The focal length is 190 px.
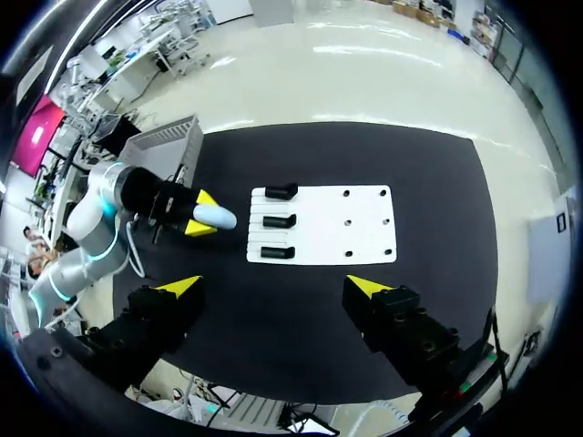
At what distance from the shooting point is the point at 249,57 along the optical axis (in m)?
1.905

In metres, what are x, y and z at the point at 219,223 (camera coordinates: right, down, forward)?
(-0.075, 0.013, 0.227)

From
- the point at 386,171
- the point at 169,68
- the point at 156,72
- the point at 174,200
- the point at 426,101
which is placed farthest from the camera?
the point at 156,72

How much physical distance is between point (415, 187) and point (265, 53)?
2.584 meters

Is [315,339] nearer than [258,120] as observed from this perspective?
Yes

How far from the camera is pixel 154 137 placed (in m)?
0.509

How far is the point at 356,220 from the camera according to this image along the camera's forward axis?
356 mm

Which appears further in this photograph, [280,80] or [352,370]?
[280,80]

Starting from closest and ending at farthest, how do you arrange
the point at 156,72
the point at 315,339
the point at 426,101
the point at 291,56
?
1. the point at 315,339
2. the point at 426,101
3. the point at 291,56
4. the point at 156,72

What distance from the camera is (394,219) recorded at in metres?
0.345

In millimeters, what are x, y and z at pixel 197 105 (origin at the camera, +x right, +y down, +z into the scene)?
(-927, -1196, 1762)

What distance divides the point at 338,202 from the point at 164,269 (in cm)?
44.0

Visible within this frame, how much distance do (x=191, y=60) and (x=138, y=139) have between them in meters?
2.921

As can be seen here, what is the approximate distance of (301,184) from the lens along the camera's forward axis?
0.404 m

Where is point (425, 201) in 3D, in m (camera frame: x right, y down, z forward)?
(0.323, -0.024, 0.340)

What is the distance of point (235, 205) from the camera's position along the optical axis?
16.52 inches

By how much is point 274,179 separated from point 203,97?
2.029 m

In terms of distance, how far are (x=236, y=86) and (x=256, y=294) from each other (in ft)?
6.889

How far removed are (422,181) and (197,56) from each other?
3.542 meters

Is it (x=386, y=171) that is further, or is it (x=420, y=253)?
(x=386, y=171)

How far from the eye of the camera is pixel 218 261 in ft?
1.277

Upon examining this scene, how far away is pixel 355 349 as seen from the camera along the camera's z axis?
0.941 ft

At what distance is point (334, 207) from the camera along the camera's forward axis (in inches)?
14.63
